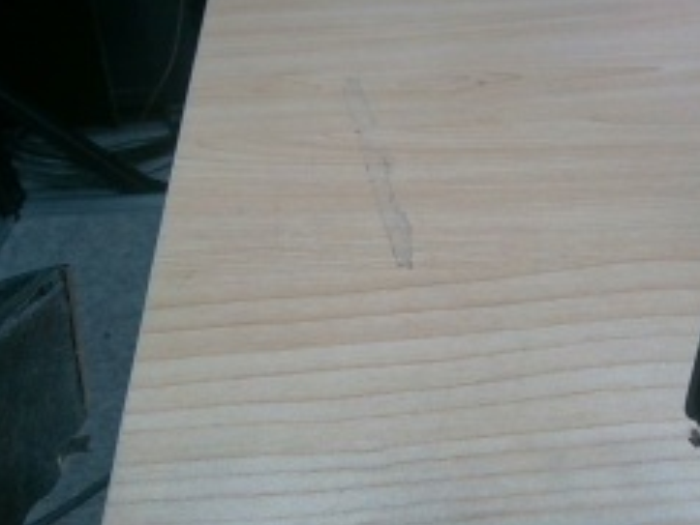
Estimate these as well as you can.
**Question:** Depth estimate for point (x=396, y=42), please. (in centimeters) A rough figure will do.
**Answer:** 36cm.

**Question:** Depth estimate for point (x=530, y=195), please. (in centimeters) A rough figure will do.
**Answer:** 24cm.

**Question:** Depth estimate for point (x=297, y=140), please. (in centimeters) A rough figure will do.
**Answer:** 27cm.

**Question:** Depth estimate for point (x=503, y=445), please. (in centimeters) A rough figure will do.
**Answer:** 15cm.

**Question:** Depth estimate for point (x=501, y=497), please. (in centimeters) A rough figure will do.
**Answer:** 14cm.

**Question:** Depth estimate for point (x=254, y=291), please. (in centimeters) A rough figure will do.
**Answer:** 20cm.

